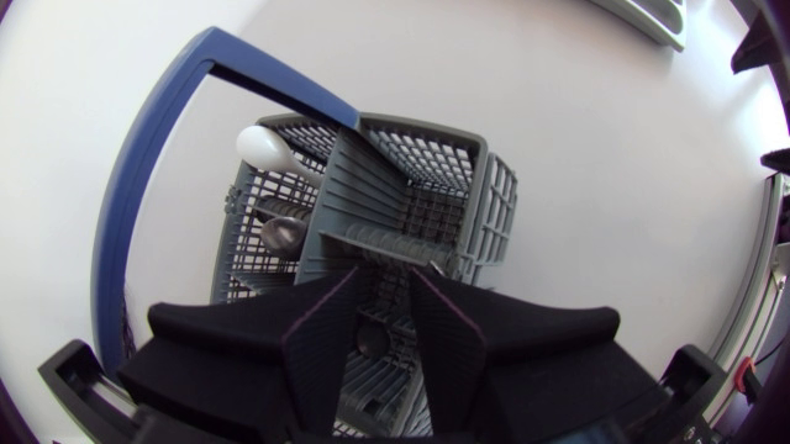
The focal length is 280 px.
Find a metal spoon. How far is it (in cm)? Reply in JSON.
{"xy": [285, 232], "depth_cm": 15.2}
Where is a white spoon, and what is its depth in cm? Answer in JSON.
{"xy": [272, 151], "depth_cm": 16.5}
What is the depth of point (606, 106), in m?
0.183
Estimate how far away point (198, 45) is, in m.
0.057
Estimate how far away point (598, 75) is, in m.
0.189
